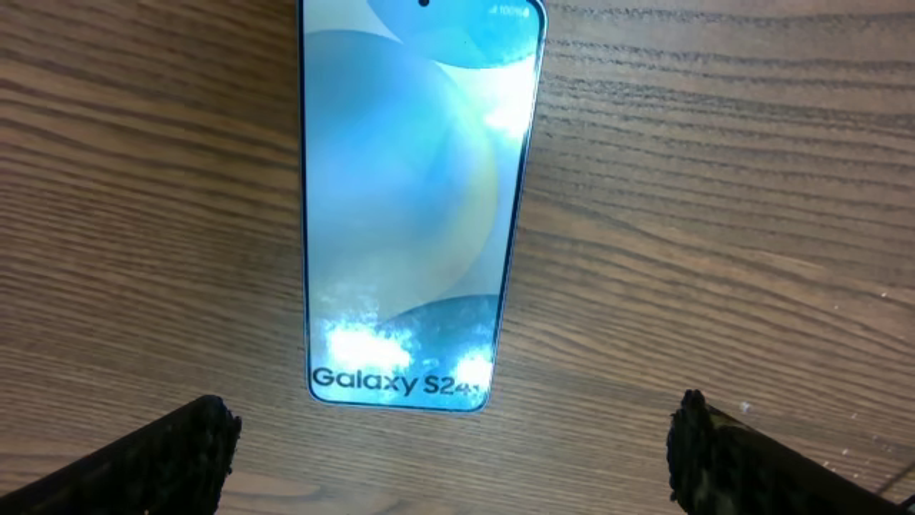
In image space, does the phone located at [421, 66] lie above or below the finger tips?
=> Above
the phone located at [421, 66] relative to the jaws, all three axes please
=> Left by 1.1 cm, up by 6.2 cm, forward by 8.4 cm
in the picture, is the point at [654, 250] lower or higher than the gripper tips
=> Higher
